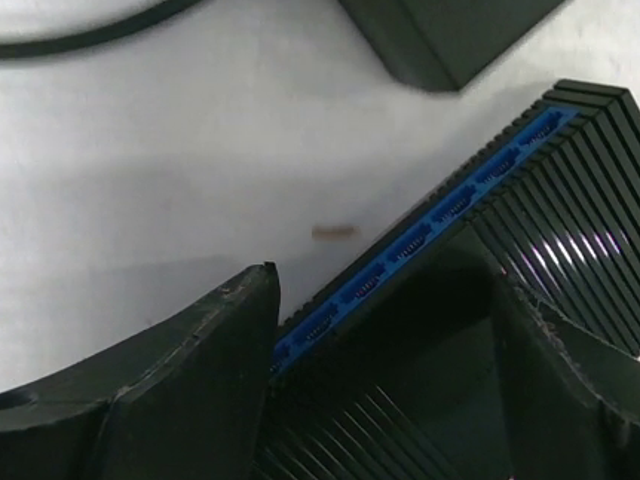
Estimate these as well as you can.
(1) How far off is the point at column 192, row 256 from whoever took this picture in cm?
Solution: 15.6 cm
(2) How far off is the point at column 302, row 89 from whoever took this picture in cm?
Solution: 15.1 cm
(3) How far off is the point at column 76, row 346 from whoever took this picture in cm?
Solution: 15.6 cm
